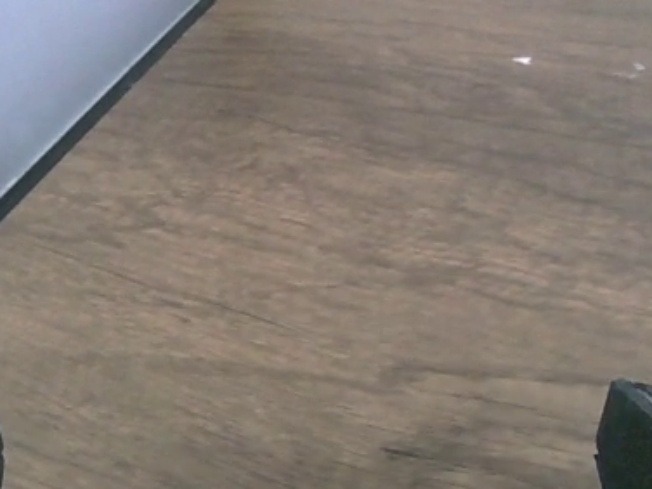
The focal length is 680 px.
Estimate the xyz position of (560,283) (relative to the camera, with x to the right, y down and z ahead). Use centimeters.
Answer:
(9.4, 1.5, 27.8)

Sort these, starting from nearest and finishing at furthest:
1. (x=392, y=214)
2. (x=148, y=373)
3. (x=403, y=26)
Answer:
(x=148, y=373) < (x=392, y=214) < (x=403, y=26)

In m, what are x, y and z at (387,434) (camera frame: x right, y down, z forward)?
(0.020, 0.063, 0.236)

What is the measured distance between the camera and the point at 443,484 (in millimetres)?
223

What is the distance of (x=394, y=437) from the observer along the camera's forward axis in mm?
235

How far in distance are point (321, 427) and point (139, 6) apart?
1.230 ft

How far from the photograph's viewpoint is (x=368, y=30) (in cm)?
42.9

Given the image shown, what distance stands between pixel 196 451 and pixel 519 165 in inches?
7.81

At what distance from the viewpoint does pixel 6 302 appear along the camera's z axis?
283 millimetres

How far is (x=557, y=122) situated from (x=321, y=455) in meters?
0.215

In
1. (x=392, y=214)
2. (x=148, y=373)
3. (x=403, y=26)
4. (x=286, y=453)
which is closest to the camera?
(x=286, y=453)

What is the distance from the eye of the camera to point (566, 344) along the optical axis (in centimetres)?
25.8

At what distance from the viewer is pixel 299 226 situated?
30.7 cm

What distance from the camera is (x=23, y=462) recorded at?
0.766 feet

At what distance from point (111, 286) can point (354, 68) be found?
197mm

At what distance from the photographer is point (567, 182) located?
32.0 cm

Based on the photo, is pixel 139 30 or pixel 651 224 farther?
pixel 139 30

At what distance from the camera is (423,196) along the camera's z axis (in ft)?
1.042

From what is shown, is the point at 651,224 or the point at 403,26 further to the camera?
the point at 403,26

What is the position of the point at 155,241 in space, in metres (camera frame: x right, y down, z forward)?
(-0.077, -0.001, 0.305)

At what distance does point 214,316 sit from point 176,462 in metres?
0.061

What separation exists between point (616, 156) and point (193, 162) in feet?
0.682
